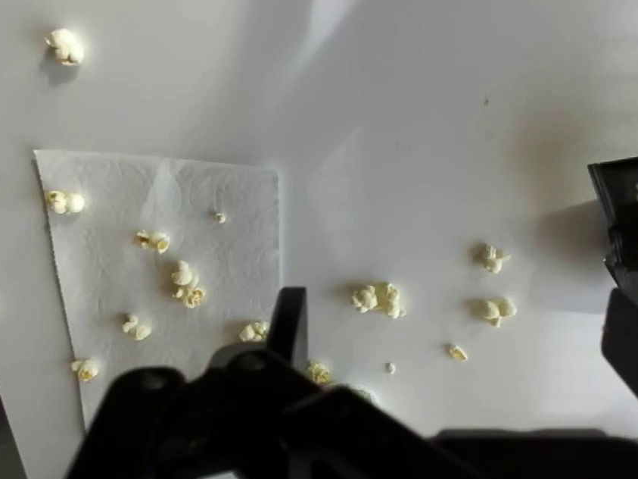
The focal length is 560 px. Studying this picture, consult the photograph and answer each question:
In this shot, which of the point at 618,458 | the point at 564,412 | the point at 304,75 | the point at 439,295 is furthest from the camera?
the point at 564,412

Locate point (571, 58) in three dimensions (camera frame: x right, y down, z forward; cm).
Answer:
(16.0, -11.5, 34.7)

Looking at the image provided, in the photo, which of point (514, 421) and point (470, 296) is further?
point (514, 421)

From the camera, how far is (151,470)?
87mm

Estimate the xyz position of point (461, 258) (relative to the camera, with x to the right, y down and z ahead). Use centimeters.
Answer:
(10.7, 1.4, 41.1)

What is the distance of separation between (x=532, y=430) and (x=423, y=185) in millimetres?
241

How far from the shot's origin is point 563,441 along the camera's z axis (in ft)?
0.302

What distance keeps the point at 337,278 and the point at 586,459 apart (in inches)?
13.55

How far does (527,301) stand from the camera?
419 millimetres

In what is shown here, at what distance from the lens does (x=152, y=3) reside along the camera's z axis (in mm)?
367

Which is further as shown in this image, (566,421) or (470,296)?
(566,421)

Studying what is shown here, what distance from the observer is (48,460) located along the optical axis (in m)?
0.545

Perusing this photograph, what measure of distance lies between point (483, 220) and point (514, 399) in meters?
0.167

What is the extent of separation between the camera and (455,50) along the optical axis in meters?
0.354

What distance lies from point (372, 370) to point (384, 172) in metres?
0.172

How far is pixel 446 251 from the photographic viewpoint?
0.411 meters

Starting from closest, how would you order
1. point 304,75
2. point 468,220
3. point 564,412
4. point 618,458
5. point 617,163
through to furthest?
point 618,458 → point 617,163 → point 304,75 → point 468,220 → point 564,412

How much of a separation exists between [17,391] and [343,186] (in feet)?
1.172

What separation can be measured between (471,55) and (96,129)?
0.865 feet

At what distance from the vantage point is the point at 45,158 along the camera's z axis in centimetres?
41.8

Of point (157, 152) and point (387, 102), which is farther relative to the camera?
point (157, 152)

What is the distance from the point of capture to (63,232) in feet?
1.448

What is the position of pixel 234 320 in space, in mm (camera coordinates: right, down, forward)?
(-69, 67, 456)
